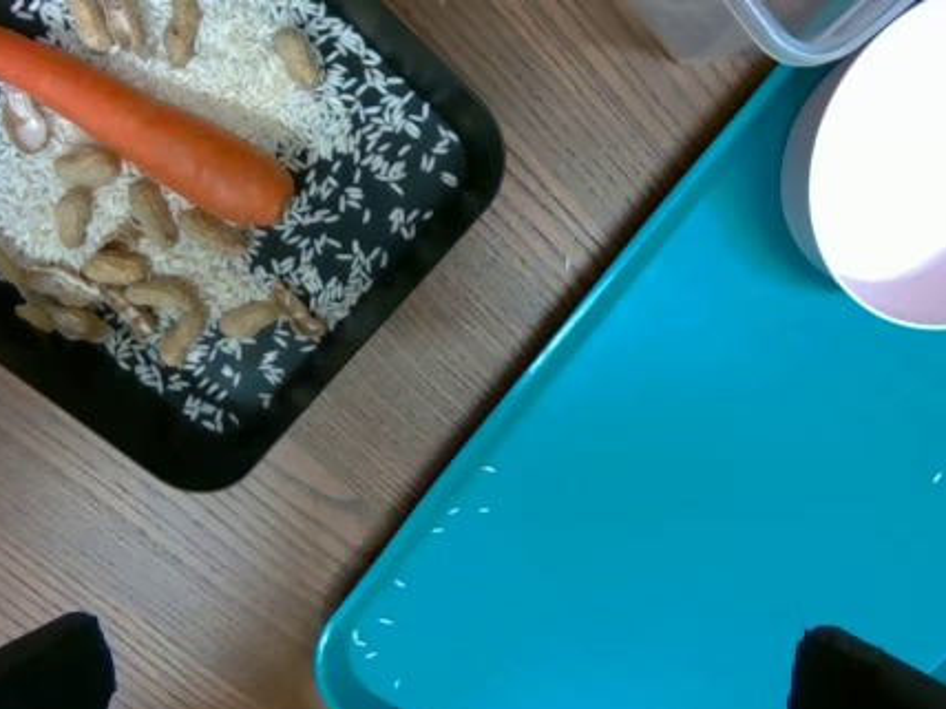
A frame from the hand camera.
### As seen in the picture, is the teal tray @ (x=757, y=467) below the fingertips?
No.

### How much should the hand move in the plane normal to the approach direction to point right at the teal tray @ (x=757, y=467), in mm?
Shift 144 mm right and 105 mm down.

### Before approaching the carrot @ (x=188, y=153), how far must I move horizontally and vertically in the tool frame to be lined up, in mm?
The gripper should go 94 mm left and 39 mm up.

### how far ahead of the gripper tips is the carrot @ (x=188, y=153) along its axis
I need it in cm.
The carrot @ (x=188, y=153): 19.8 cm.

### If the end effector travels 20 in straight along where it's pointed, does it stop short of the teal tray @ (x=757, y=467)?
no

